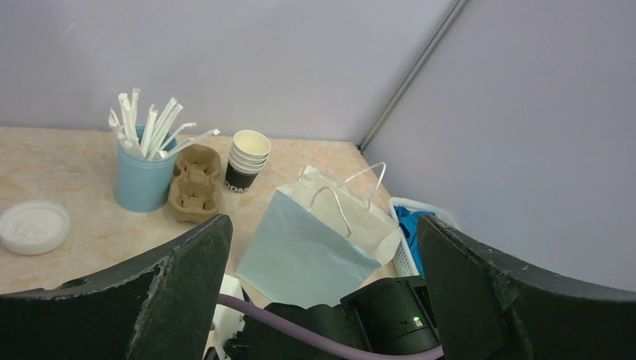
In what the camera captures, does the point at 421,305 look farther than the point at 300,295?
No

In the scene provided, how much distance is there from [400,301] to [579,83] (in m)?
0.798

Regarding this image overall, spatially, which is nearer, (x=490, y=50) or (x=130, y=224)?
(x=130, y=224)

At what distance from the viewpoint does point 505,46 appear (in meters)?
0.896

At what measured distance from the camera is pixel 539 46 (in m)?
0.829

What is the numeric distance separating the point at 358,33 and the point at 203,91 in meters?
0.461

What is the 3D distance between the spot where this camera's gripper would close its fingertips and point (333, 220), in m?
0.518

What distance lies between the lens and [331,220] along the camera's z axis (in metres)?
0.664

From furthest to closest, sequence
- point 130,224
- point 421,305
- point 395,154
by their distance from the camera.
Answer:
point 395,154
point 130,224
point 421,305

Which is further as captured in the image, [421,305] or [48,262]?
[48,262]

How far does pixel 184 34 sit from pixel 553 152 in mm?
936

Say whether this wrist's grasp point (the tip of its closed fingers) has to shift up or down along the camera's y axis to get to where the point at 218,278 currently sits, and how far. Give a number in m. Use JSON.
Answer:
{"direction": "down", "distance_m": 0.021}

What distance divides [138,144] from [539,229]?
0.967 metres

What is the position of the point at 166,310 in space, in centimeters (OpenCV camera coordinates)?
(-4.3, 3.6, 8.9)

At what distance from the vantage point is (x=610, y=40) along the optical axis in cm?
71.8

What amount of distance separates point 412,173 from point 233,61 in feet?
2.313

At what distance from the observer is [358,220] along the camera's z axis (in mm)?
640

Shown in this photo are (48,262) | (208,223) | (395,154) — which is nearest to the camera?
(208,223)

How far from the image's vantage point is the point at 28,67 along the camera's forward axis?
2.082 feet

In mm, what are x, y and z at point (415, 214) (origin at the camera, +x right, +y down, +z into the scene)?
(285, 107, 998)

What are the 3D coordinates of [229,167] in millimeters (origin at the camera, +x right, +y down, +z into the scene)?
(-227, -30, 788)

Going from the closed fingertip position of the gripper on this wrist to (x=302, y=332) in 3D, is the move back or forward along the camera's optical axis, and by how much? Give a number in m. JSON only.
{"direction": "forward", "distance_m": 0.082}

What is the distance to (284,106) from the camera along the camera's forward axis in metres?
1.017

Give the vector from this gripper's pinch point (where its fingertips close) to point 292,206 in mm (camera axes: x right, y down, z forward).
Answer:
(-50, 24, 383)

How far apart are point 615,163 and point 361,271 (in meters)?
0.648

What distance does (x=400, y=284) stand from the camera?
304 millimetres

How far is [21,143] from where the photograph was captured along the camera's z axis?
0.676 metres
